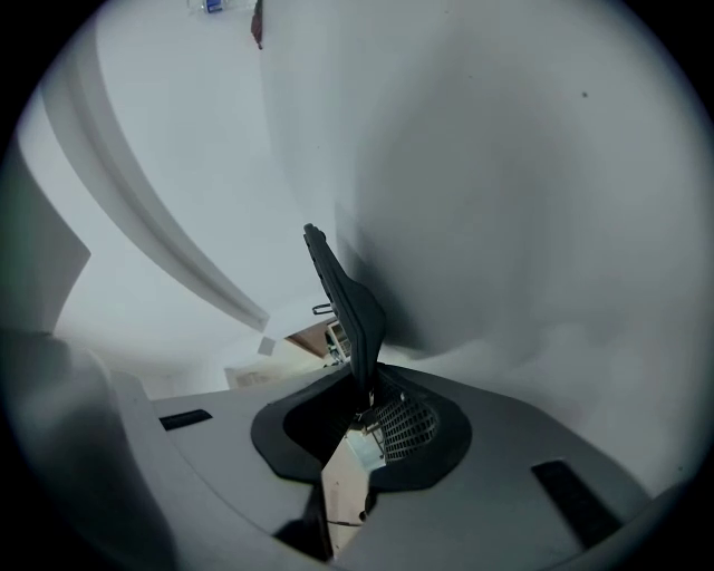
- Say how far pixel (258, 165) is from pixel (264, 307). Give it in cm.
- 118.8 centimetres
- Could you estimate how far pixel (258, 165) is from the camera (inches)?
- 22.4 inches
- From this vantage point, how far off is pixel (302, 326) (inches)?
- 65.5 inches
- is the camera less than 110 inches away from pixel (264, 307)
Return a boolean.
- true
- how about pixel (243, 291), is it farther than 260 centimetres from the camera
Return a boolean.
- false
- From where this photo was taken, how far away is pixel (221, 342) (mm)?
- 1220 millimetres
